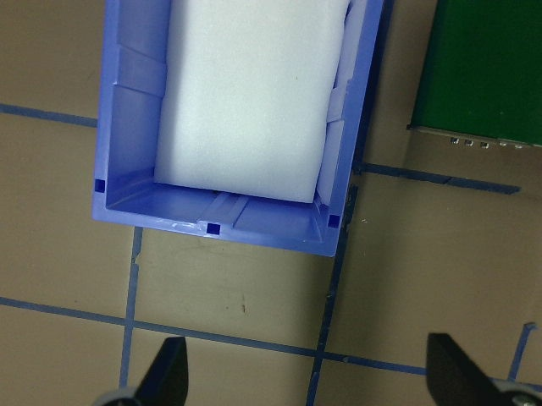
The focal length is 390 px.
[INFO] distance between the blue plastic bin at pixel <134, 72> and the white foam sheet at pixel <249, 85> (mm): 115
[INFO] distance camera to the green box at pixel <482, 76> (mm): 349
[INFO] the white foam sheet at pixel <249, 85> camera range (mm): 398
